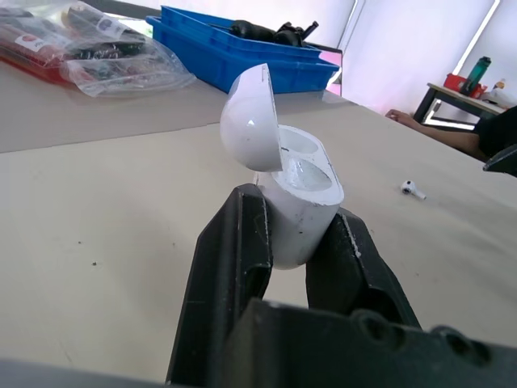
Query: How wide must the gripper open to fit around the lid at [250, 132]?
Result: A grasp on the lid at [250, 132] requires a jaw opening of about 0.013 meters.
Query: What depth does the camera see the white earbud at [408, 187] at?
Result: The camera sees the white earbud at [408, 187] at a depth of 0.373 meters.
